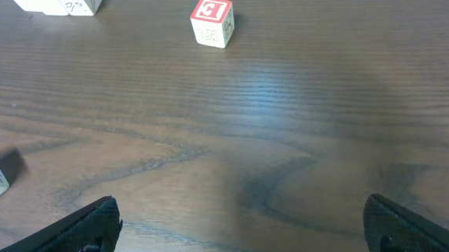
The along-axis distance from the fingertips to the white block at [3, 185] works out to 8 centimeters.
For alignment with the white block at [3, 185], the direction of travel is left.
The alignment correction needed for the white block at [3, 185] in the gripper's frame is 18 centimeters left and 5 centimeters down.
